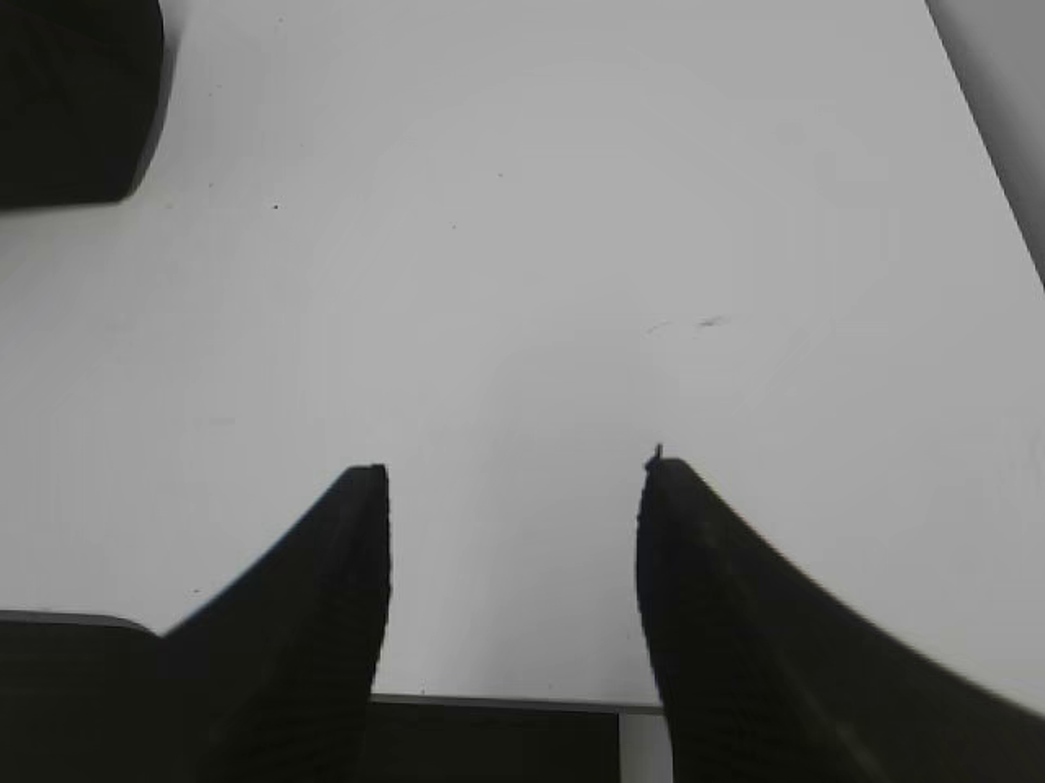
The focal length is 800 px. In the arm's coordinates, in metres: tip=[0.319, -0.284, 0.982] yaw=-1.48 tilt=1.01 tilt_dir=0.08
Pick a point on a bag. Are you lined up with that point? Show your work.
Bag: pixel (74, 98)
Where the gripper would land if lowered straight down: (503, 750)
Error right in the picture: about -0.220 m
Error up in the picture: about 0.302 m
Picture right, in the arm's axes = (cos(yaw), sin(yaw)) = (cos(-1.48), sin(-1.48)) = (0.091, -0.996)
Picture up, in the arm's axes = (-sin(yaw), cos(yaw)) = (0.996, 0.091)
Move = error right * picture right + error up * picture up = -0.220 * (0.091, -0.996) + 0.302 * (0.996, 0.091) = (0.281, 0.247) m
Target = tip + move = (0.319, -0.284) + (0.281, 0.247) = (0.600, -0.037) m
Length of the move = sqrt(0.281^2 + 0.247^2) = 0.374 m
Lined up (within 0.02 m)? 0.374 >= 0.02, so no
